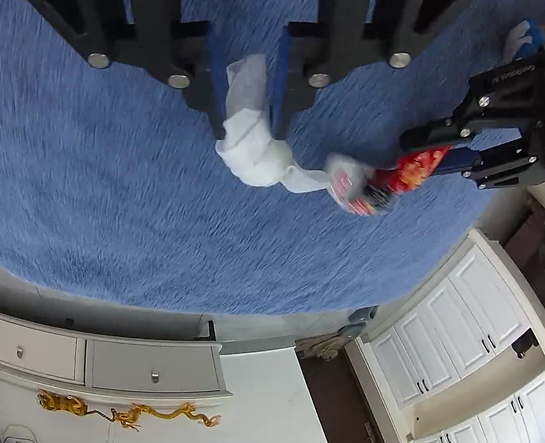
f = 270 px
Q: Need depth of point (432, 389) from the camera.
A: 1610 mm.
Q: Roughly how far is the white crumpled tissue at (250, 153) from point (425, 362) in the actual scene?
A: 2460 mm.
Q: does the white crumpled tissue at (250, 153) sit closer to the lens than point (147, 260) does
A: Yep.
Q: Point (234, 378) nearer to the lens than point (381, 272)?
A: Nope.
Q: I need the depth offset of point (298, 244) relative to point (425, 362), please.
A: -1545 mm.
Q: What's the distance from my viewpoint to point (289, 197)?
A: 177 mm.
